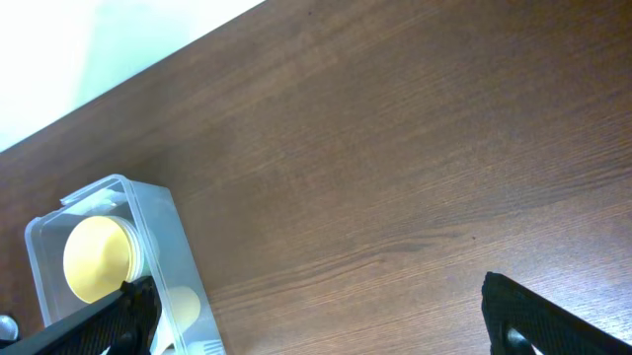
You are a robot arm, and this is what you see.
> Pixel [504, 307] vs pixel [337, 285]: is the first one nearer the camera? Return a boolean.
true
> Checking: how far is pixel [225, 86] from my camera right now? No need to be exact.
approximately 49 cm
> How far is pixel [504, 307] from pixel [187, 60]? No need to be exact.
approximately 55 cm
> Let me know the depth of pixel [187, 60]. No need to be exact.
approximately 52 cm
